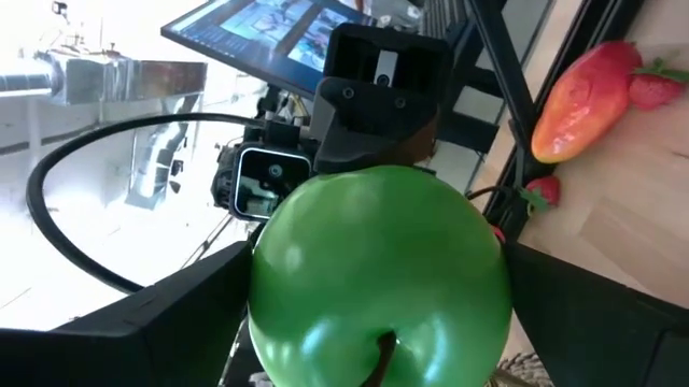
Which way, leftward or rightward in the camera's view, must the small red strawberry at (659,82) be slid to knock into the green apple? Answer: leftward
In which direction, leftward or rightward from the camera, would a sideways sweep of the green apple bring it into contact with the small red strawberry at (659,82)? Answer: rightward
If a fog effect that thickens with distance were added to this image, which of the small red strawberry at (659,82) or the green apple would stay more clearly visible? Answer: the green apple
